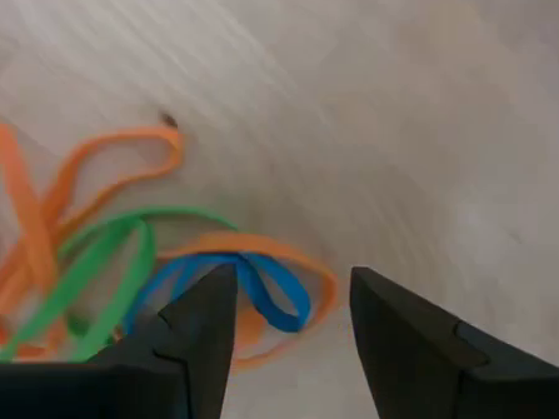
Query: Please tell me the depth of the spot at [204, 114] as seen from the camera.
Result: Approx. 4.6 inches
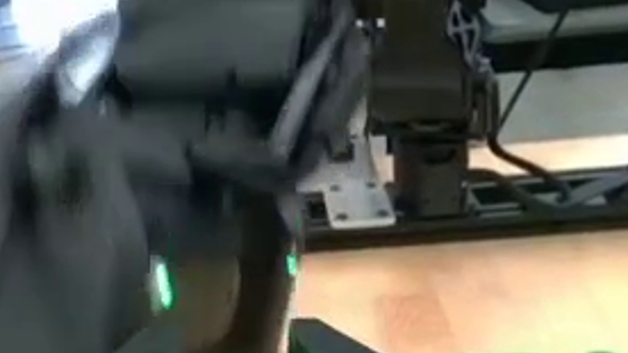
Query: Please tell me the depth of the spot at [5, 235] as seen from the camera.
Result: Approx. 5.9 inches
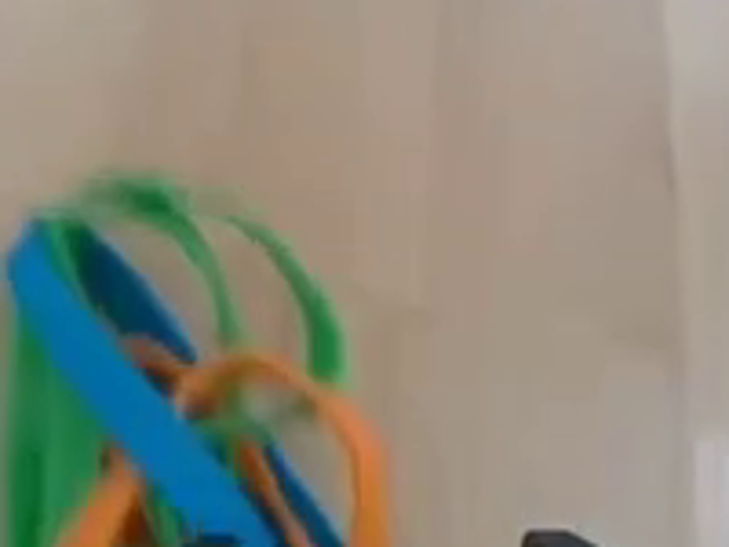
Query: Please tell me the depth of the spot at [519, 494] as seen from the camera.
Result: Approx. 6.3 inches
